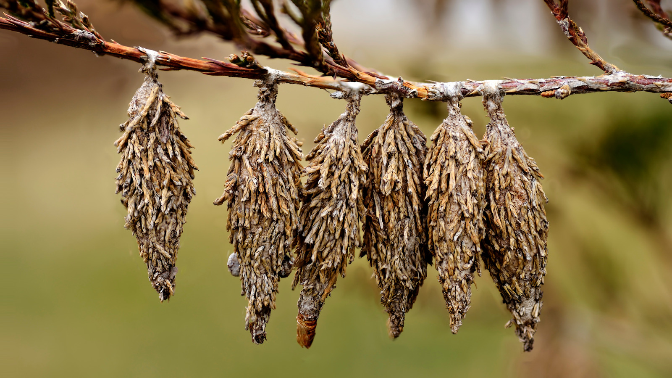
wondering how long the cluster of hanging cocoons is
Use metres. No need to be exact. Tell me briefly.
Looks like 0.07 metres.
